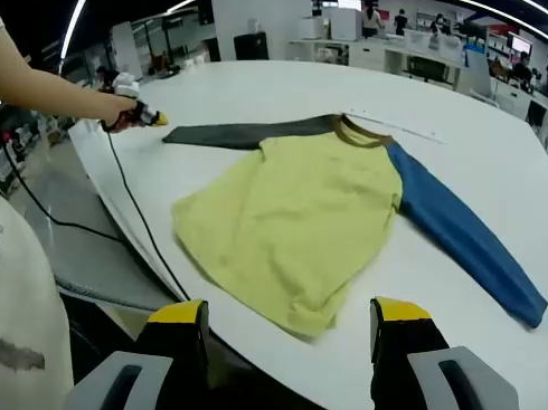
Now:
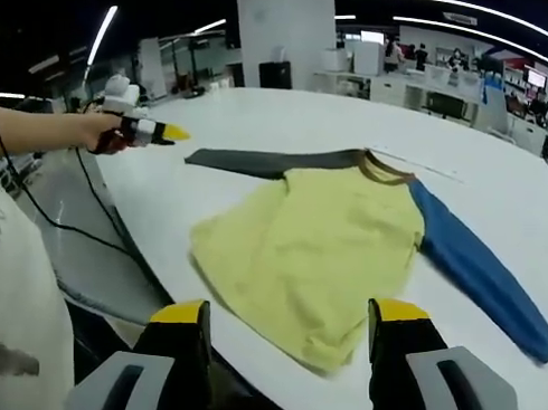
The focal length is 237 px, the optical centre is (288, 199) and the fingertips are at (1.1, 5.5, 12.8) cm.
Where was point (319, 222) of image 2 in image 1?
[296, 189]
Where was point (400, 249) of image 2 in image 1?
[379, 210]
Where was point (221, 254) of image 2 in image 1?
[203, 228]
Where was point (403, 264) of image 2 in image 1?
[381, 224]
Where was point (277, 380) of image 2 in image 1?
[267, 349]
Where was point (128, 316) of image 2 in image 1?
[118, 300]
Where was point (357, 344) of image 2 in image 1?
[339, 308]
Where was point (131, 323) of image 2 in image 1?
[122, 306]
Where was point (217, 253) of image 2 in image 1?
[199, 228]
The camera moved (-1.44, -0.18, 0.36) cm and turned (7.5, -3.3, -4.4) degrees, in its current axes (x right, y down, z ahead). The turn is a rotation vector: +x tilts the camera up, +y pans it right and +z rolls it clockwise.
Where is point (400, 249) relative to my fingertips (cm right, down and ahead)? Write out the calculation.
Same point in image 1: (379, 210)
Lens distortion: too large to triangulate
Depth by eye ≈ 30.0 cm
Right of the camera ≈ 15.7 cm
Down from the camera ≈ 7.0 cm
Offset = (right, down, depth) - fingertips = (15.7, 7.0, 30.0) - (1.1, 5.5, 12.8) = (14.6, 1.5, 17.2) cm
Is that point where the fingertips would close? no
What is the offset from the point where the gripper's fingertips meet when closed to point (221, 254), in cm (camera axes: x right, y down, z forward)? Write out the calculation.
Same point in image 1: (203, 228)
Lens distortion: small
With the camera's turn undone = (203, 228) rotated by (-7.5, 3.3, 4.4) degrees = (213, 253)
Shift in x = 213 - 221 = -8 px, too small to triangulate
Depth by eye ≈ 32.5 cm
Right of the camera ≈ -9.6 cm
Down from the camera ≈ 7.9 cm
Offset = (right, down, depth) - fingertips = (-9.6, 7.9, 32.5) - (1.1, 5.5, 12.8) = (-10.7, 2.4, 19.7) cm
Is that point where the fingertips would close? no
